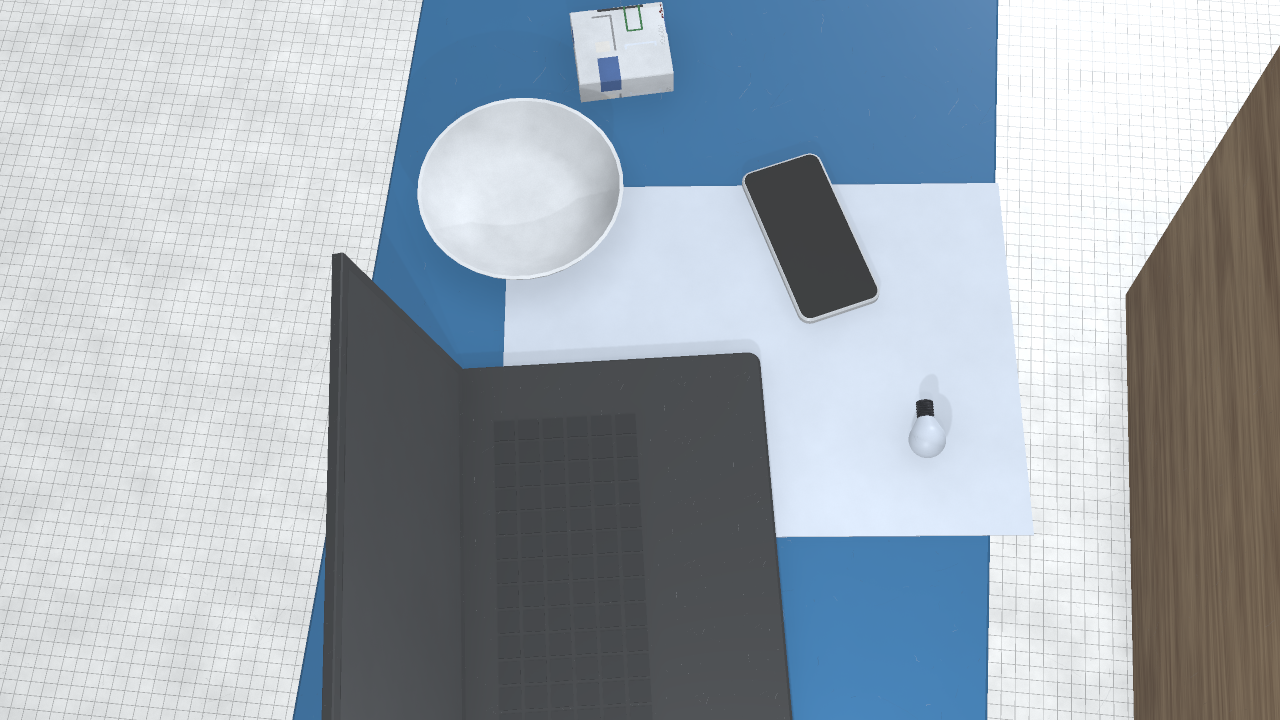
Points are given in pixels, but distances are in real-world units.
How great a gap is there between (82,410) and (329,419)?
1.230m

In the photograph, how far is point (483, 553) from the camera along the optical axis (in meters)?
1.213

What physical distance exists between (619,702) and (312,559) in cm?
97.0

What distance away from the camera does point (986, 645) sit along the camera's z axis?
3.914 ft

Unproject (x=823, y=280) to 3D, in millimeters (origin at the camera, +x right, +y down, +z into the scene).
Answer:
(149, -65, 1301)

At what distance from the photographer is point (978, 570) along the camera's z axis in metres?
1.215

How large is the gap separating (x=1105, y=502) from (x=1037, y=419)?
13.8 centimetres

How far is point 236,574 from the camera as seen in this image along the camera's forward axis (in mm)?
2043

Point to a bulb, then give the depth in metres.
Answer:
[926,432], 1.227 metres

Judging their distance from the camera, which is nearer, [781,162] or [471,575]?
[471,575]

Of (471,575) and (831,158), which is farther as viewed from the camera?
(831,158)

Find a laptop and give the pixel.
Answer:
(544, 533)

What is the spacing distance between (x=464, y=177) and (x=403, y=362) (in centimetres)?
24.6

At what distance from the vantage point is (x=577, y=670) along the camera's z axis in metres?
1.177

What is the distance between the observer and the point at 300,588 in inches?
80.10

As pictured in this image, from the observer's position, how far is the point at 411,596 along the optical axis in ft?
3.609

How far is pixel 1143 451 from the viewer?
2.012m

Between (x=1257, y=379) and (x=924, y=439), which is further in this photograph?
(x=1257, y=379)

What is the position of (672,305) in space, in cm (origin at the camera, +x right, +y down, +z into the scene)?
(2.6, -4.4, 130.4)
